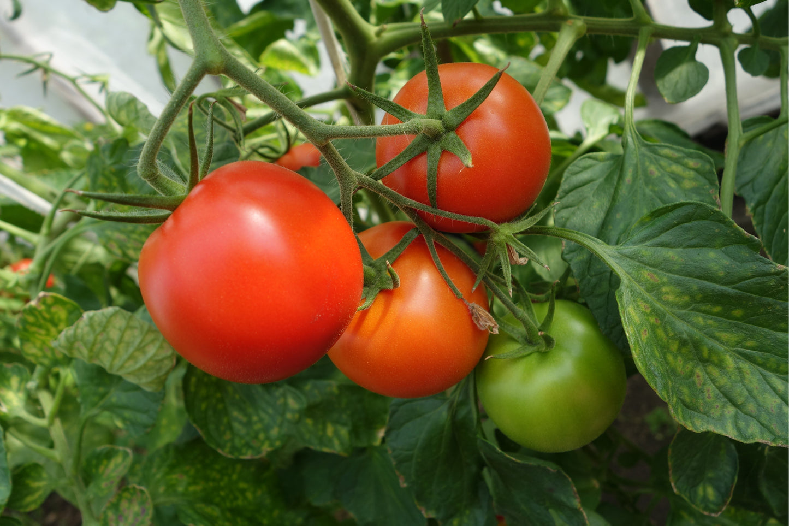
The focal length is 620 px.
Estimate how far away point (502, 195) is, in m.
0.221
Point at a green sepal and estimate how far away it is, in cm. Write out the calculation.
Pixel: (136, 199)
Edge pixels: (69, 191), (181, 202)
Apparent size = √((181 − 69)² + (202 − 191)²) = 113 px
Actual size ≈ 3.1 cm
Distance = focal length × actual size / apparent size = 620 × 3.1 / 113 = 17.0 cm
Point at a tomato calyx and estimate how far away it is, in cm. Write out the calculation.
Pixel: (432, 122)
Edge pixels: (423, 16), (431, 205)
Apparent size = √((431 − 423)² + (205 − 16)²) = 189 px
Actual size ≈ 6.5 cm
Distance = focal length × actual size / apparent size = 620 × 6.5 / 189 = 21.3 cm
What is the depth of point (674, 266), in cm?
22.1
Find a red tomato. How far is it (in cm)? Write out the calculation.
Pixel: (253, 273)
Edge pixels: (172, 344), (333, 202)
Apparent size = √((333 − 172)² + (344 − 202)²) = 215 px
Actual size ≈ 6.1 cm
Distance = focal length × actual size / apparent size = 620 × 6.1 / 215 = 17.6 cm
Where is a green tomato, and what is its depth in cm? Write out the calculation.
Pixel: (554, 384)
Edge pixels: (492, 420), (615, 347)
Apparent size = √((615 − 492)² + (420 − 347)²) = 143 px
Actual size ≈ 5.7 cm
Distance = focal length × actual size / apparent size = 620 × 5.7 / 143 = 24.7 cm
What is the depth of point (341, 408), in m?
0.365
